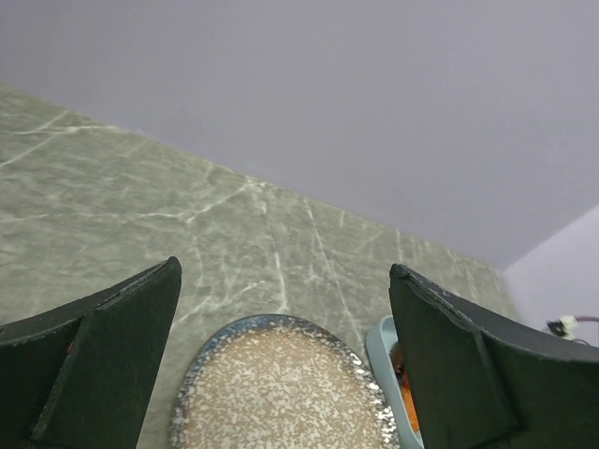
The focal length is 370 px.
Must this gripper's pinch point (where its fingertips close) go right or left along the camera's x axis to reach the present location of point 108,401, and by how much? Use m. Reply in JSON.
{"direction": "left", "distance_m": 0.043}

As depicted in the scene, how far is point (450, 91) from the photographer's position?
0.598 metres

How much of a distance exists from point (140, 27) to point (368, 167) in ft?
1.420

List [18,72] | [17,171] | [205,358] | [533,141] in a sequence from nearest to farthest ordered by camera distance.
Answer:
[205,358]
[17,171]
[18,72]
[533,141]

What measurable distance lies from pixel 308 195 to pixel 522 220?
1.692 ft

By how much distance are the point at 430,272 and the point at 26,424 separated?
30.78 inches

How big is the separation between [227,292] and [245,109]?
0.296 meters

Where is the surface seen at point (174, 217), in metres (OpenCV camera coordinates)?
(-0.175, -0.013, 0.519)

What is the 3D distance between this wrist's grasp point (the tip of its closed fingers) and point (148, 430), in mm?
287

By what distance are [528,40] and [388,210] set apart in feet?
1.231

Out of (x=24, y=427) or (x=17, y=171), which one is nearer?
(x=24, y=427)

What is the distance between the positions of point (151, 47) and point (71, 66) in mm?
119

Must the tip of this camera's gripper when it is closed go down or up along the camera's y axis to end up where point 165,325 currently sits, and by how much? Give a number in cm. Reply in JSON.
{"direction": "down", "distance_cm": 1.8}

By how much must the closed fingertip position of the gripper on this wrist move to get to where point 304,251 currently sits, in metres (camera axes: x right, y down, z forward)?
(0.017, 0.023, 0.464)

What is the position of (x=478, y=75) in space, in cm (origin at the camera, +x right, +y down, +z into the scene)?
(28.9, -24.3, 58.2)

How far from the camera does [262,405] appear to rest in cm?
39.7

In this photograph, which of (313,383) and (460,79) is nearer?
(313,383)

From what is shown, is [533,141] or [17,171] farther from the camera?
[533,141]

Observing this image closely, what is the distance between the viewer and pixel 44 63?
0.511 meters

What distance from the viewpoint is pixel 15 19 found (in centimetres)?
47.2

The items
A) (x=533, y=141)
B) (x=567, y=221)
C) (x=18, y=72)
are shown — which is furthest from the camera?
(x=567, y=221)

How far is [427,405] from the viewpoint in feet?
0.344

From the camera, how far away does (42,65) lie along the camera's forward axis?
0.512m

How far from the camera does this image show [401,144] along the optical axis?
66.5cm

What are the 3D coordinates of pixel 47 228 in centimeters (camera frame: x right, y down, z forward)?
(-28.6, 0.2, 41.3)

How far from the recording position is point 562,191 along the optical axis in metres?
0.786

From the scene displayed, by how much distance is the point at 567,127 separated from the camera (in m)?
0.669
